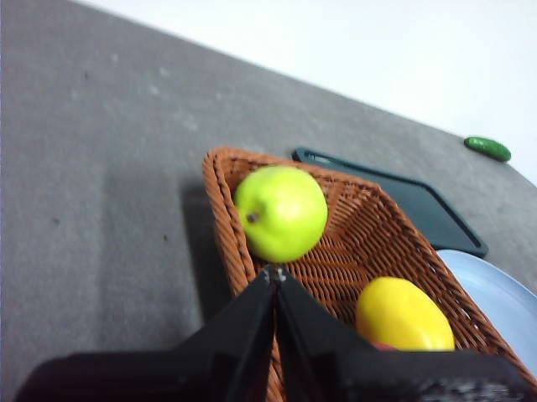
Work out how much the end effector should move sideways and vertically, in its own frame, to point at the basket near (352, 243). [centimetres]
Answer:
Right by 7.7 cm and down by 9.9 cm.
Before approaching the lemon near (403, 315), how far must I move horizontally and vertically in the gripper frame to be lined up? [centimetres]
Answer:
Right by 8.1 cm and down by 7.9 cm.
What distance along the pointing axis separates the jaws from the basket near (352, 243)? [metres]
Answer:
0.224 m.
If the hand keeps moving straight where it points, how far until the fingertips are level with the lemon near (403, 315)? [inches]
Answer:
3.3 in.
